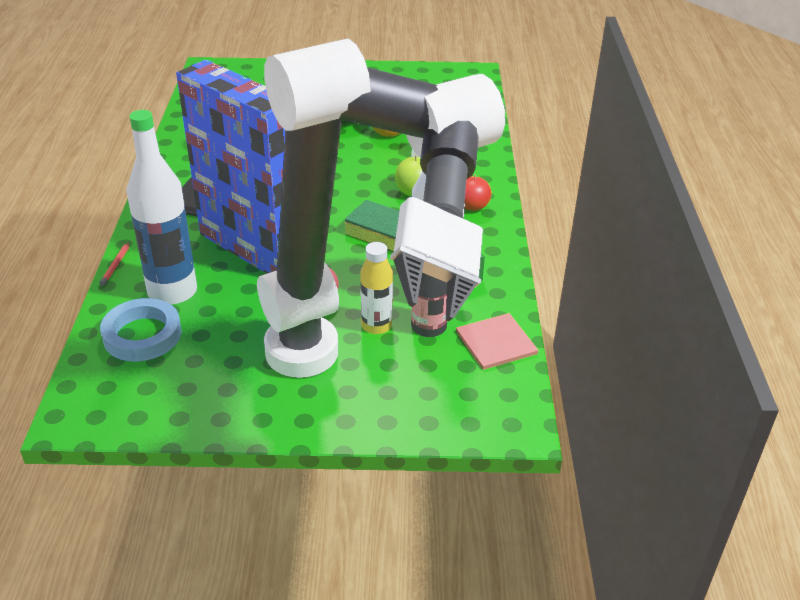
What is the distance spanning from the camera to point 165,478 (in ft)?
7.39

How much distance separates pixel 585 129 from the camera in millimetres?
3600

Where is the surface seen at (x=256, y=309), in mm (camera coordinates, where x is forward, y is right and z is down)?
(1411, -218, 14)

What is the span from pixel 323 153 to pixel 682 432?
2.461 feet

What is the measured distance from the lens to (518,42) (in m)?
4.20

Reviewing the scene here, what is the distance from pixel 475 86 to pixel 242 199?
0.52 m

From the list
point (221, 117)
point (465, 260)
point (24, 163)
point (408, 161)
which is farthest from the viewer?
point (24, 163)

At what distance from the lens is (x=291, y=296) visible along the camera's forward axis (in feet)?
4.01

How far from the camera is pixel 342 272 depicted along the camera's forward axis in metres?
1.49

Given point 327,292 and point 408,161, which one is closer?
point 327,292

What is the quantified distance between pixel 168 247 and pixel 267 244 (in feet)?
0.51

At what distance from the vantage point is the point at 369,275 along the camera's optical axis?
4.296ft

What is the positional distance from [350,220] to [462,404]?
0.42 m

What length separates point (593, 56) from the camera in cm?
410.4

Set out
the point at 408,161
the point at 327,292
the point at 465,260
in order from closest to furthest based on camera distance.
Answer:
the point at 465,260
the point at 327,292
the point at 408,161

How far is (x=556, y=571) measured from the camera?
2066 mm

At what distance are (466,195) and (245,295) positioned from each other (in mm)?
421

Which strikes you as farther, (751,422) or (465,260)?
(751,422)

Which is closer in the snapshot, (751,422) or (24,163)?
(751,422)

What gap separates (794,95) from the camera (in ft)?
12.62

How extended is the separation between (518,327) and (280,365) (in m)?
0.35

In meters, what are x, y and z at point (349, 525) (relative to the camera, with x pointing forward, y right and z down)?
(2.153, -0.117, 0.521)

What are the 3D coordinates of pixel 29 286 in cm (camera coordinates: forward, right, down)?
(280.9, -111.8, -4.1)
